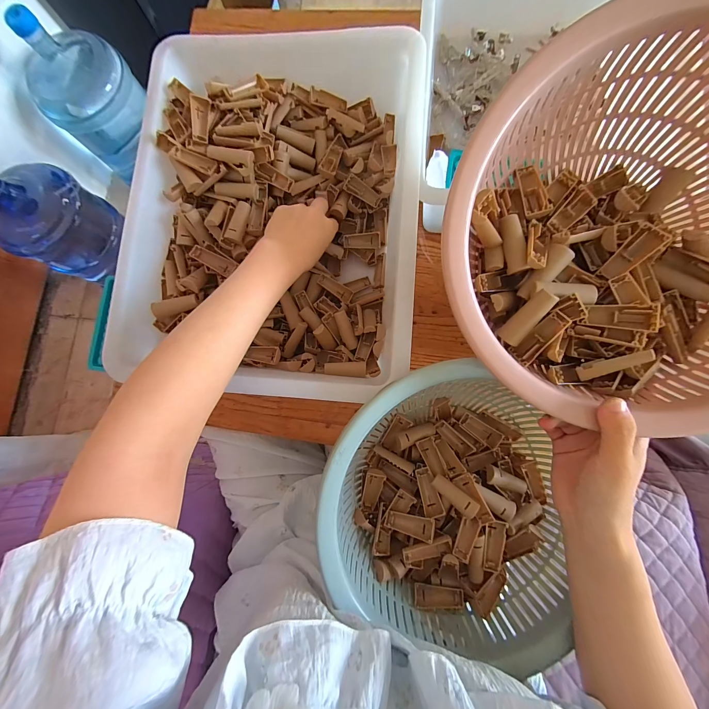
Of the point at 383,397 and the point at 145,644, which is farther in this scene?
the point at 383,397

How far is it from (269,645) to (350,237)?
16.41 inches

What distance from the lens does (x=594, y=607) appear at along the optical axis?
0.241 metres

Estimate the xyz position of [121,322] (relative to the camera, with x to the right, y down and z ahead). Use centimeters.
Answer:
(-25.4, -3.5, 32.7)

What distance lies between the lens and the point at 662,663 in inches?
8.68

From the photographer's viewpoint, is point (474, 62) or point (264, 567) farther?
point (474, 62)

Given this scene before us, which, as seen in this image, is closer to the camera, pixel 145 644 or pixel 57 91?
pixel 145 644

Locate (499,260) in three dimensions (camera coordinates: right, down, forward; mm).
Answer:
(129, -83, 266)

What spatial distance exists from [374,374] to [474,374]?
0.124m

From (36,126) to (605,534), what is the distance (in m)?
1.431

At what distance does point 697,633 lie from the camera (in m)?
0.422

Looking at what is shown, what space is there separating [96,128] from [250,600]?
1.246 m

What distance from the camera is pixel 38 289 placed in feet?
3.338

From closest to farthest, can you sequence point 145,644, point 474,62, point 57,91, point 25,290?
point 145,644, point 474,62, point 57,91, point 25,290

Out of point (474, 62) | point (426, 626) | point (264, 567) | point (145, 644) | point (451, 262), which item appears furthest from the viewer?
point (474, 62)

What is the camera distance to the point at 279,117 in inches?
15.39

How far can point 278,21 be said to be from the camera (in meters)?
0.488

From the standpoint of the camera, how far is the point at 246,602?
13.14 inches

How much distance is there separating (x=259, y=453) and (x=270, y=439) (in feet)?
0.090

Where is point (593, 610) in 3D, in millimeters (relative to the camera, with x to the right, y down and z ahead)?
(193, 206, 241)

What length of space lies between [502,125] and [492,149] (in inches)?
0.59

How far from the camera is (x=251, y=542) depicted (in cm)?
40.1

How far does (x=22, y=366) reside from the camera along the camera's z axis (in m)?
1.011
